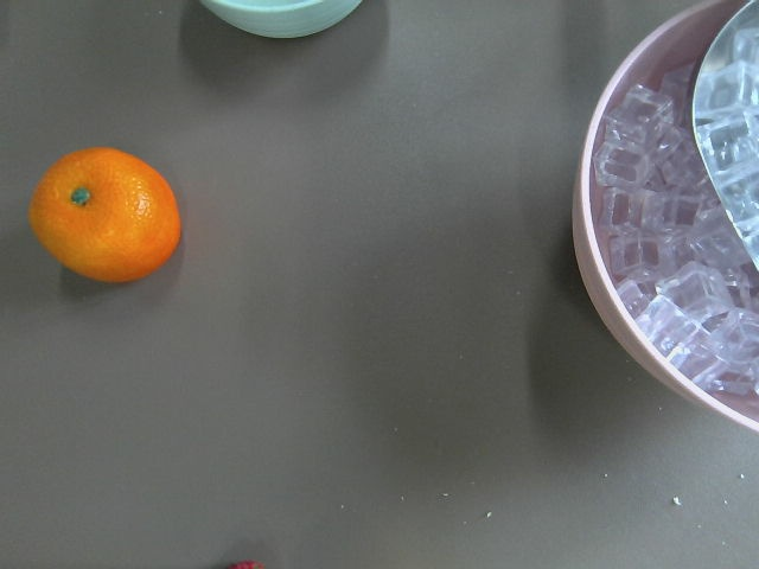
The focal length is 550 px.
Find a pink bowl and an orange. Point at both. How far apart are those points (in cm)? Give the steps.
Pink bowl: at (678, 42), depth ≈ 23.7 cm
Orange: at (103, 213), depth ≈ 27.8 cm
Gap across the image ≈ 27.8 cm
Depth gap = 27.8 - 23.7 = 4.1 cm
Distance = sqrt(gap across the image^2 + depth gap^2) = sqrt(27.8^2 + 4.1^2) = 28.1 cm
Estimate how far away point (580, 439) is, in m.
0.298
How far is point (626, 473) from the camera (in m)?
0.294
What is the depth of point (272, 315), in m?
0.319
